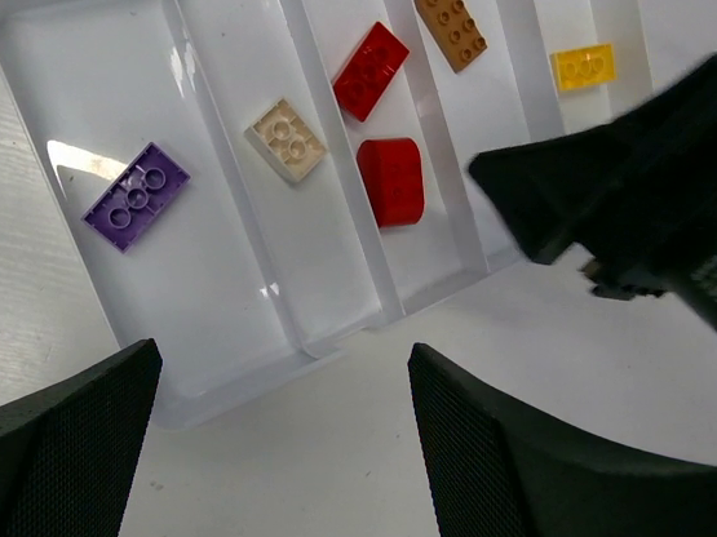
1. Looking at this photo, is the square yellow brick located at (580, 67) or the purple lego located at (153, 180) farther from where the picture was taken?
The square yellow brick is more distant.
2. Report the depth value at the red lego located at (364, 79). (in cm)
The depth is 35 cm.
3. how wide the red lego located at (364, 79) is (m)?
It measures about 0.03 m.
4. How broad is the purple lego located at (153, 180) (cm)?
Approximately 3 cm.
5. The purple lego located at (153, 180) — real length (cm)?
Looks like 6 cm.
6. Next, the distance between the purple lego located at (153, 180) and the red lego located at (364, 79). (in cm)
Around 16 cm.
